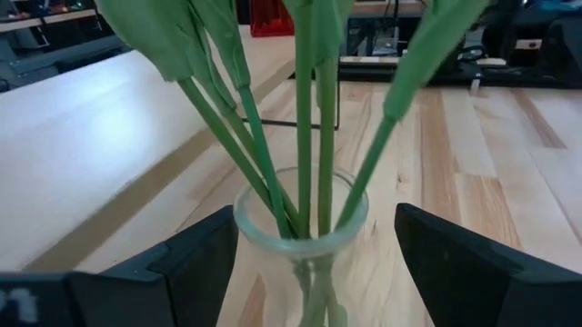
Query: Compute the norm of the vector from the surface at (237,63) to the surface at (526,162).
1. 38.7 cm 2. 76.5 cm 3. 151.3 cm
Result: 1
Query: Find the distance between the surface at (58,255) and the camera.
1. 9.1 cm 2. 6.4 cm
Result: 1
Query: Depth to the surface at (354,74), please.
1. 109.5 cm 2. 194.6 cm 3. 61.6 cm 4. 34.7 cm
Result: 3
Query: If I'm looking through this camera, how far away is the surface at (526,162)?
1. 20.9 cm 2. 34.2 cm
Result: 2
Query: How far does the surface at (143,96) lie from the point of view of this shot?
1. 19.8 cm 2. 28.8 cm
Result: 1
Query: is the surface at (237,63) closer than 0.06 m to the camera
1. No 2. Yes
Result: 1
